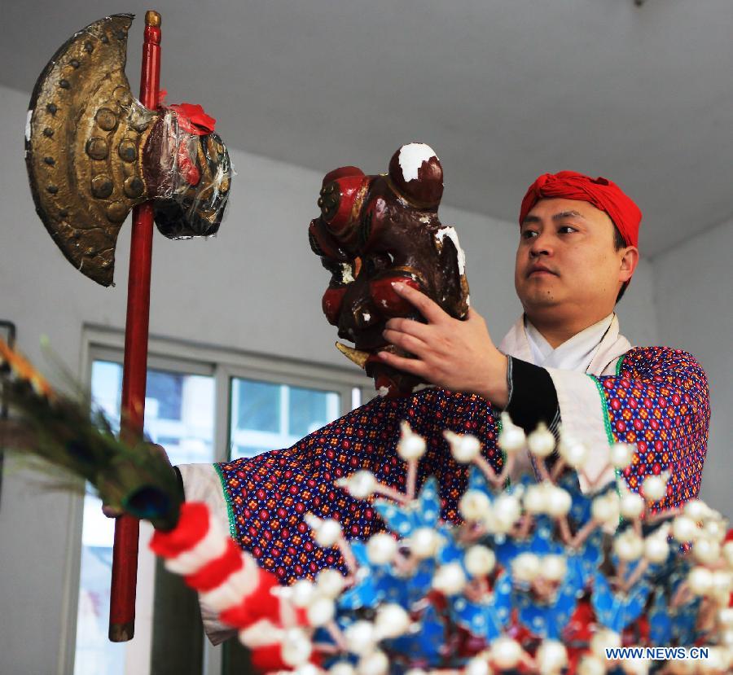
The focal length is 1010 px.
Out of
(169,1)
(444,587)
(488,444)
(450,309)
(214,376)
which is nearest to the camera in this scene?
(444,587)

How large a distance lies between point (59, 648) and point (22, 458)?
8.03ft

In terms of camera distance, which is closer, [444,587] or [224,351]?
[444,587]

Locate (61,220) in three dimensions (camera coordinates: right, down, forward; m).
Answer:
(-0.35, -0.14, 1.17)

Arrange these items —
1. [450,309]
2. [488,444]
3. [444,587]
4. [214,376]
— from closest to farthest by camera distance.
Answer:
[444,587] → [450,309] → [488,444] → [214,376]

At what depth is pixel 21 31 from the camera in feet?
9.77

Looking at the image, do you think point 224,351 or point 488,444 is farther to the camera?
point 224,351

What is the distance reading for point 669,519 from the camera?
80cm

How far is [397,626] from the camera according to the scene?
1.98ft

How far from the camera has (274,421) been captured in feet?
11.3

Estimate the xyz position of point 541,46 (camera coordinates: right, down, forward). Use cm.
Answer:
(53, -89, 310)

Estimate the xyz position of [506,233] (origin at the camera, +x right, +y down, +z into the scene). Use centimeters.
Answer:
(58, -43, 421)

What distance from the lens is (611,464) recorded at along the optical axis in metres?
0.72

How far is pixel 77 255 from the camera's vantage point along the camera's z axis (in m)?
1.19

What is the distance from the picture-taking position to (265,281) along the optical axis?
3.57 meters

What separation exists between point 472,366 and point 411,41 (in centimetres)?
223

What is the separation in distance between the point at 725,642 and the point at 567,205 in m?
0.92

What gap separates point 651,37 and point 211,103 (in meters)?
1.41

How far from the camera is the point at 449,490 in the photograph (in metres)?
1.27

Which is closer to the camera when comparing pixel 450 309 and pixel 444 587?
pixel 444 587

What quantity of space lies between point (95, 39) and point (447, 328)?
0.57 metres

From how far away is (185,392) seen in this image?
3324 millimetres

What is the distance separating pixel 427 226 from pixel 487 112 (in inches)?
97.9
